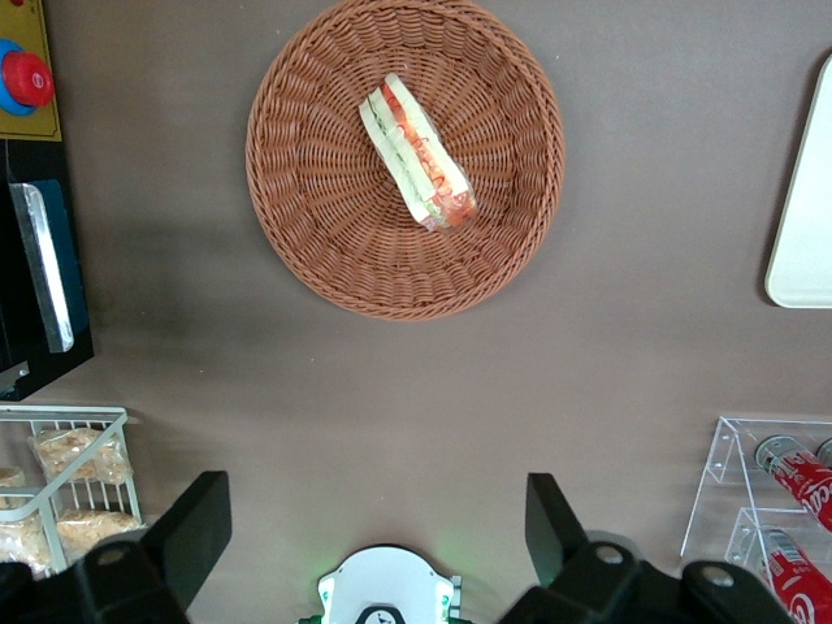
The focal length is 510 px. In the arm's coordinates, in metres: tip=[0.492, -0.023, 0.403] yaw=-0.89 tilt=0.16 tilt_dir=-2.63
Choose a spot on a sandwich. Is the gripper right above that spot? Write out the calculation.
Sandwich: pixel (416, 154)
Where the gripper would land: (415, 250)
Offset right in the picture ~ 0.005 m
Offset up in the picture ~ 0.099 m
Picture right, in the arm's axes = (cos(yaw), sin(yaw)) = (cos(-0.89), sin(-0.89)) = (0.629, -0.777)
Picture up, in the arm's axes = (-sin(yaw), cos(yaw)) = (0.777, 0.629)
Move = offset right * picture right + offset up * picture up = 0.005 * (0.629, -0.777) + 0.099 * (0.777, 0.629) = (0.080, 0.058) m
New position = tip + move = (0.492, -0.023) + (0.080, 0.058) = (0.572, 0.035) m
Distance to move = sqrt(0.080**2 + 0.058**2) = 0.099 m
Lined up (within 0.02 m)? 0.099 >= 0.02, so no
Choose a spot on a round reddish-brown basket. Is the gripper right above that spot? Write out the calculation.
Round reddish-brown basket: pixel (312, 195)
Where the gripper would land: (415, 250)
Offset right in the picture ~ -0.104 m
Offset up in the picture ~ 0.058 m
Picture right, in the arm's axes = (cos(yaw), sin(yaw)) = (cos(-0.89), sin(-0.89)) = (0.629, -0.777)
Picture up, in the arm's axes = (-sin(yaw), cos(yaw)) = (0.777, 0.629)
Move = offset right * picture right + offset up * picture up = -0.104 * (0.629, -0.777) + 0.058 * (0.777, 0.629) = (-0.020, 0.117) m
New position = tip + move = (0.492, -0.023) + (-0.020, 0.117) = (0.472, 0.094) m
Distance to move = sqrt((-0.020)**2 + 0.117**2) = 0.119 m
Lined up (within 0.02 m)? 0.119 >= 0.02, so no
